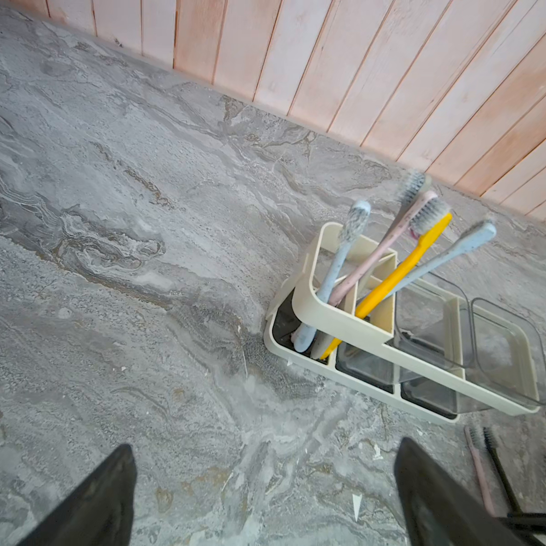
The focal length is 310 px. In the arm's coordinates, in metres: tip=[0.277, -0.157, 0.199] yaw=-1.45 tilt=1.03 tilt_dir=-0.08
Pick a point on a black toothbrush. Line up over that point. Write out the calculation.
Black toothbrush: pixel (487, 431)
Where the gripper would land: (193, 463)
Gap right in the image: about 0.326 m
Gap up in the image: about 0.029 m
Image right, in the arm's axes = (cos(yaw), sin(yaw)) = (cos(-1.45), sin(-1.45)) = (0.121, -0.993)
Image up, in the arm's axes = (-sin(yaw), cos(yaw)) = (0.993, 0.121)
Move = gap right * image right + gap up * image up = 0.326 * (0.121, -0.993) + 0.029 * (0.993, 0.121) = (0.068, -0.320) m
New position = tip + move = (0.277, -0.157) + (0.068, -0.320) = (0.345, -0.477) m
Distance to move = sqrt(0.068^2 + (-0.320)^2) = 0.327 m
Already lined up (within 0.02 m)? 0.327 >= 0.02, so no
